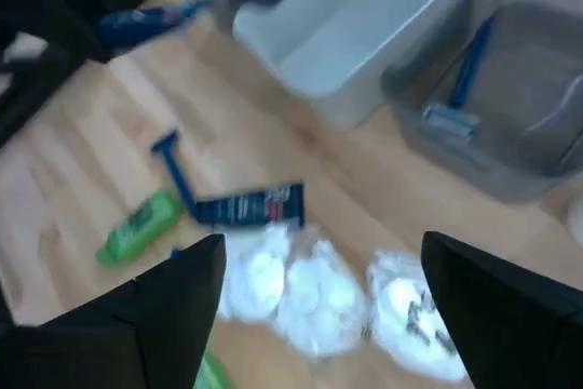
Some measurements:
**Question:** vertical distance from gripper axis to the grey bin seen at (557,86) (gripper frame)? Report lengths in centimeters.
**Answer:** up by 3.7

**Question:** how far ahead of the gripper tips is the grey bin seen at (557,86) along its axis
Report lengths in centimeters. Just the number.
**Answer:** 20.5

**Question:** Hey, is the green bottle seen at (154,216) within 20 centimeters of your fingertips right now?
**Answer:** No.

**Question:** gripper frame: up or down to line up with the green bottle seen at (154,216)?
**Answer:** down

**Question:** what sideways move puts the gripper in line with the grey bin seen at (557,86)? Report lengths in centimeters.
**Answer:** right by 20.3

